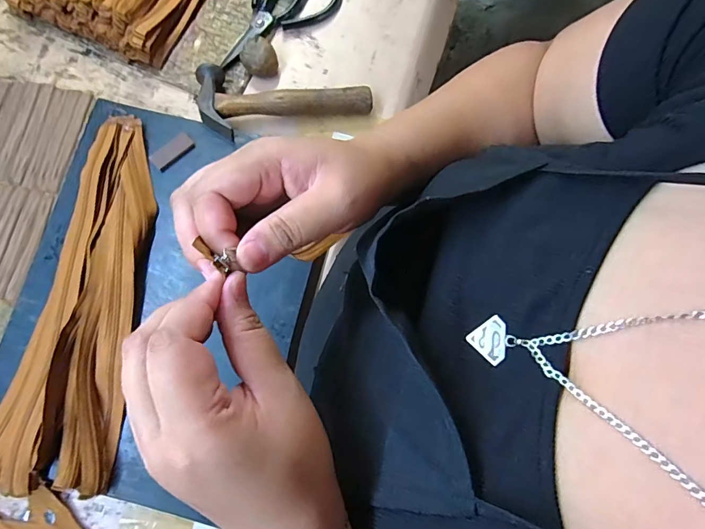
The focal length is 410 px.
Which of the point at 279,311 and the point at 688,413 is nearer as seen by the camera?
the point at 688,413

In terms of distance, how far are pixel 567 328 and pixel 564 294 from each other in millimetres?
16

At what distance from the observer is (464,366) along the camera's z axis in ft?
0.721

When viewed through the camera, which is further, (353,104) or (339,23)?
(339,23)

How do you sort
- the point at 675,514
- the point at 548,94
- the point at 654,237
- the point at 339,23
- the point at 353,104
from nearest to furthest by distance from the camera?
the point at 675,514 < the point at 654,237 < the point at 548,94 < the point at 353,104 < the point at 339,23

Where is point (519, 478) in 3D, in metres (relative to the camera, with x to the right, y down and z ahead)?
(0.070, 0.093, 0.182)

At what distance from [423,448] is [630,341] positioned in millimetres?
102

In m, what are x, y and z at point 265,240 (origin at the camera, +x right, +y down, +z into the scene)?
(-0.044, -0.012, 0.200)

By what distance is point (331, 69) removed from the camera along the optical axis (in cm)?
52.3

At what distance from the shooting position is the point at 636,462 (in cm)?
17.0

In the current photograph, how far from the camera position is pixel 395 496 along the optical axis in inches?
8.02

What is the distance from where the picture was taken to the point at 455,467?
19.0cm

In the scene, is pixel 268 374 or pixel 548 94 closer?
pixel 268 374

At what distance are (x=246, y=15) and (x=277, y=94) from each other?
14.2 cm

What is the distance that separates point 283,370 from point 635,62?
0.249 meters

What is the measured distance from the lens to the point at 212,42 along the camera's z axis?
0.509 m

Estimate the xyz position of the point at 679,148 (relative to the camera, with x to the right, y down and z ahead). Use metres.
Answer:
(0.136, -0.048, 0.191)

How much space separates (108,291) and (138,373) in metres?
0.280

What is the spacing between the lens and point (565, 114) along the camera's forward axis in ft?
0.936

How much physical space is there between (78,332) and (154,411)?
29.2 cm

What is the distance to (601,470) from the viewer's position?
17.4 centimetres

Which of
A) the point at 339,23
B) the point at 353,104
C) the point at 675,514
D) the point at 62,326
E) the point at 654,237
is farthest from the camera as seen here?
the point at 339,23

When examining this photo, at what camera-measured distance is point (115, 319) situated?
38.7 centimetres
